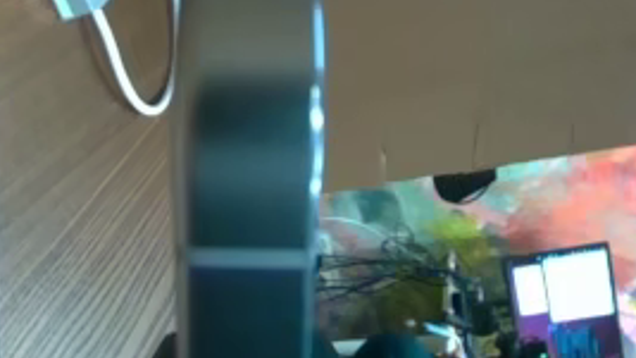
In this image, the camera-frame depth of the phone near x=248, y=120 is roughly 5 cm.
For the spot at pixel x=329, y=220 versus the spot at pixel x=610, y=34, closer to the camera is the spot at pixel x=610, y=34.
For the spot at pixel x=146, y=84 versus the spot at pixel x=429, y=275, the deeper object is the spot at pixel x=429, y=275.
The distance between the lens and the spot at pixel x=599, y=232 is 249 cm.
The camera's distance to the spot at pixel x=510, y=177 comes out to 244 cm.
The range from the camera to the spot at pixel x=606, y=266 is 245 cm.
